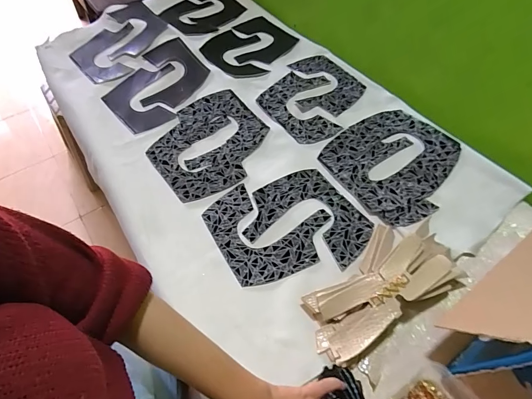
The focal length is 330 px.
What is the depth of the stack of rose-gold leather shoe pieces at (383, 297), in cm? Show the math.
Edges: (316, 347), (449, 250)
Physical span ≈ 23.9 cm
Apparent span = √((449 - 316)² + (347 - 250)²) = 165 px
Distance from the camera = focal length × physical span / apparent span = 330 × 23.9 / 165 = 47.8 cm
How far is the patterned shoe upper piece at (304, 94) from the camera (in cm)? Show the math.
Edges: (341, 67), (285, 130)
Physical span ≈ 18.7 cm
Apparent span = √((341 - 285)² + (130 - 67)²) = 84 px
Distance from the camera = focal length × physical span / apparent span = 330 × 18.7 / 84 = 73.5 cm
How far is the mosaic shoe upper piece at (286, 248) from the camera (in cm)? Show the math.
Edges: (221, 253), (369, 219)
Physical span ≈ 26.0 cm
Apparent span = √((369 - 221)² + (253 - 219)²) = 152 px
Distance from the camera = focal length × physical span / apparent span = 330 × 26.0 / 152 = 56.4 cm
